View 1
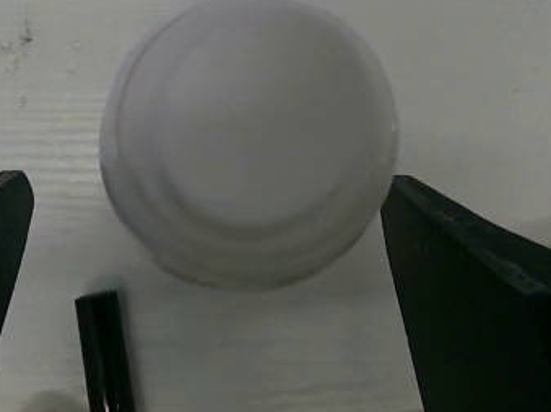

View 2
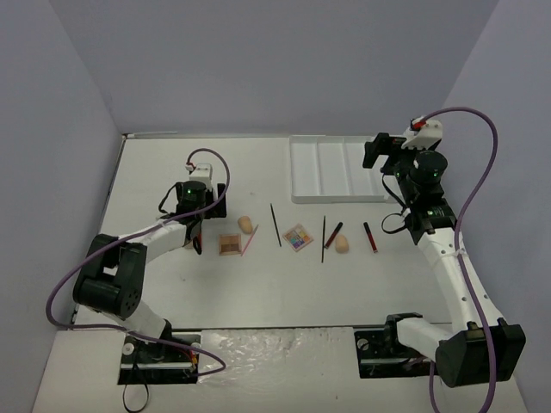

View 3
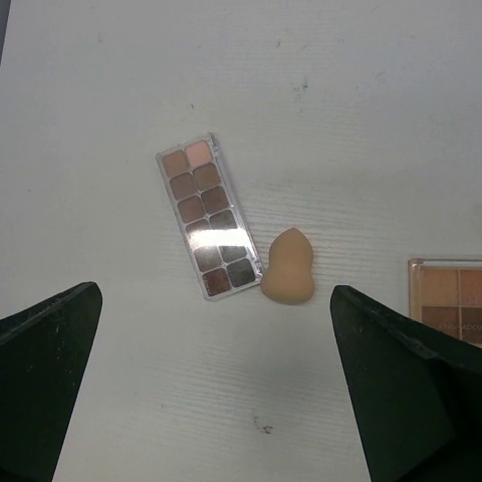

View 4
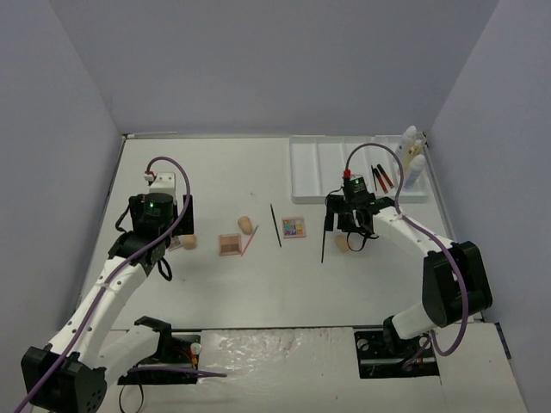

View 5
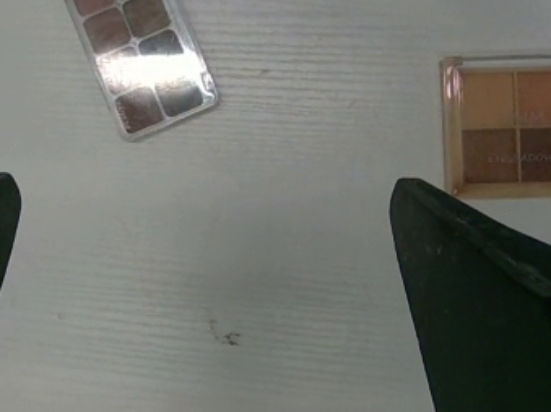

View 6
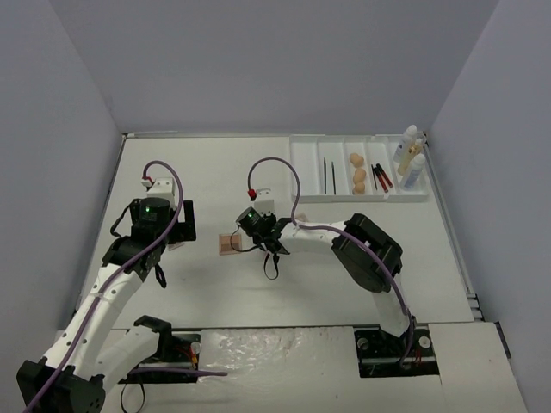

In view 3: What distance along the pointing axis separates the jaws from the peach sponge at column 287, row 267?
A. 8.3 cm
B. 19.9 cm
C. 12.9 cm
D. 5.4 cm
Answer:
A.
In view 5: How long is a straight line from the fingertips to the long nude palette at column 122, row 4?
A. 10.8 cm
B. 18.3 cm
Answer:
B.
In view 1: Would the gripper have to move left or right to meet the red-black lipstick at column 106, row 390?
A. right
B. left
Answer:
B.
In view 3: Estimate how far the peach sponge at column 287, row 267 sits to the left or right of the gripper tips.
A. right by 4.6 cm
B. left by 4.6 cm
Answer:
A.
